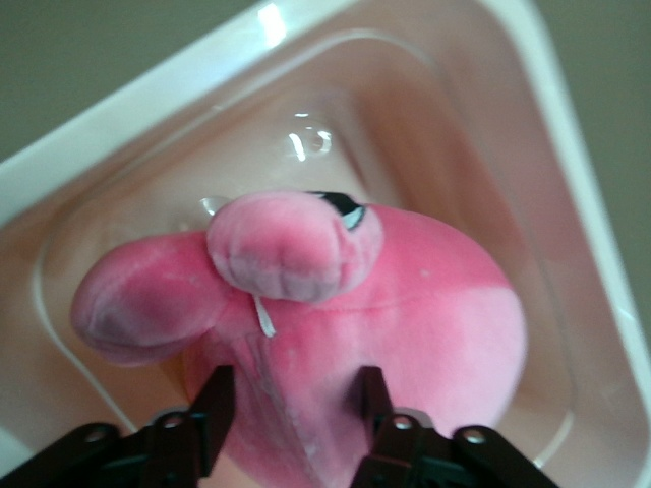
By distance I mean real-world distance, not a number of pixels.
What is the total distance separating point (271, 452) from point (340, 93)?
0.712 ft

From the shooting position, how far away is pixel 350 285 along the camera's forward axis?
0.14 metres

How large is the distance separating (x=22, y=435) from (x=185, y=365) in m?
0.07

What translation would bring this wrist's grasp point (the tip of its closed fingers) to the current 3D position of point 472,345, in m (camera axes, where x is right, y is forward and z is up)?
(0.072, 0.003, 0.017)

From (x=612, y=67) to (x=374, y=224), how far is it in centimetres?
32.6

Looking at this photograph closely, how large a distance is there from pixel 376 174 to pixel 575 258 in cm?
14.1

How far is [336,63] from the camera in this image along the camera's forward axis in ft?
0.75

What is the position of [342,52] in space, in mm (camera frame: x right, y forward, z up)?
(8, 217, 107)

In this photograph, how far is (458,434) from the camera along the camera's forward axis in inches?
4.21

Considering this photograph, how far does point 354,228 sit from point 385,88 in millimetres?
136

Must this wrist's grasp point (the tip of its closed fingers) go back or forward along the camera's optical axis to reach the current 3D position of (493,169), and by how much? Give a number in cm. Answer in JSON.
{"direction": "forward", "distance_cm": 4.1}

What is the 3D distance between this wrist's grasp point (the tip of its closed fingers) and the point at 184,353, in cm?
5.3

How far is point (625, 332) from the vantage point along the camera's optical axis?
0.20 meters

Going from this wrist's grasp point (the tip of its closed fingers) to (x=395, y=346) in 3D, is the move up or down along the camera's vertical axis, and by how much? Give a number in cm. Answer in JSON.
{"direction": "up", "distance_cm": 1.9}

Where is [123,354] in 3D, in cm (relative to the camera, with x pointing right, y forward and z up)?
(-7.6, 14.5, -4.0)

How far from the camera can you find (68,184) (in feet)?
0.37

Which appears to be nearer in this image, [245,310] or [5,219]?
[5,219]

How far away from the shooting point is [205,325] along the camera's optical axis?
0.15m

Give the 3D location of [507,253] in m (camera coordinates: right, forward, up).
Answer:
(0.110, 0.241, -0.005)

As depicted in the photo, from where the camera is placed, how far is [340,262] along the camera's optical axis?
5.37 inches

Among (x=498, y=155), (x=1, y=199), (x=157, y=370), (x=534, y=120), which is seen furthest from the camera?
(x=157, y=370)

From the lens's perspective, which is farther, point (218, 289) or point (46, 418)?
point (46, 418)

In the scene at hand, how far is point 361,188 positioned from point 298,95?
0.08 meters

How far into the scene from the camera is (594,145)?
13.64 inches

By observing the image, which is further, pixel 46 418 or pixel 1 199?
pixel 46 418

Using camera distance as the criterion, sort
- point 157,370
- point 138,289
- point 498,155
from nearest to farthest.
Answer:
point 138,289 < point 498,155 < point 157,370

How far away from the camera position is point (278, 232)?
0.444 feet
